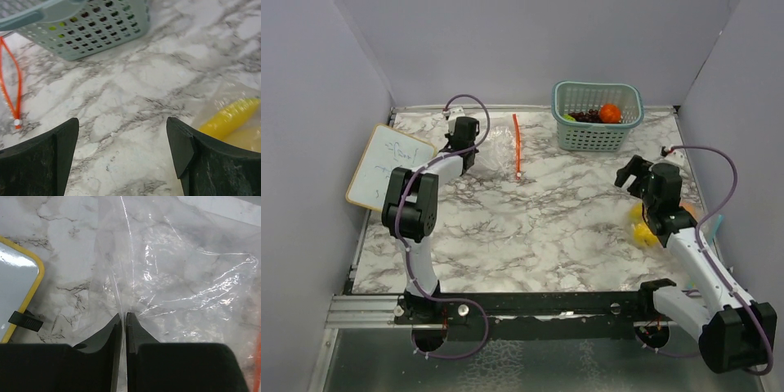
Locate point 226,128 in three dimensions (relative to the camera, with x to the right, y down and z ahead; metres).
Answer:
(0.134, 0.042, 0.230)

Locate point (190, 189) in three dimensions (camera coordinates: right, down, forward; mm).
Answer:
(35, 53, 95)

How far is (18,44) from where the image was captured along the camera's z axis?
1.654 ft

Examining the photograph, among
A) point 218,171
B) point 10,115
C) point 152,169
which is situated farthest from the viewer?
point 10,115

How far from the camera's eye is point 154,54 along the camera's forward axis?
0.347 meters

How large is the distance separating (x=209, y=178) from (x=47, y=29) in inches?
12.46

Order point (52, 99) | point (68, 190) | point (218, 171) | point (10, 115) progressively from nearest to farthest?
point (218, 171) → point (68, 190) → point (52, 99) → point (10, 115)

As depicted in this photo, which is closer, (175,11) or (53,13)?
(53,13)

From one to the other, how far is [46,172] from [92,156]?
10.02 inches

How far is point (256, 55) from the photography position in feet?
0.935

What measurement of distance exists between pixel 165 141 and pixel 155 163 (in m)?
0.043

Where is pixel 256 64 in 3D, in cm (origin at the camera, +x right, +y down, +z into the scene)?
(21.4, -5.6, 28.1)

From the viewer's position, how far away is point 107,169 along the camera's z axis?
1.027 ft

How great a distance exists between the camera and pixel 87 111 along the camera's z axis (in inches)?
14.24

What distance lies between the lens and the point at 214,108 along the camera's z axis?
284 millimetres

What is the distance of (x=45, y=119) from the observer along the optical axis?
392 mm

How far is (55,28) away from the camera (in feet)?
0.939

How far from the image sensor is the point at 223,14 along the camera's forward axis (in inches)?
12.74

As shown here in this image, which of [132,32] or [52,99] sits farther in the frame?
[52,99]

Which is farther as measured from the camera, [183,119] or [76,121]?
[183,119]

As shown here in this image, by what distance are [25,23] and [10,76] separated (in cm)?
29.3

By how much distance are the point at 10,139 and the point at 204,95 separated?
1.510 feet

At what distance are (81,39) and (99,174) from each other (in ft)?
0.871
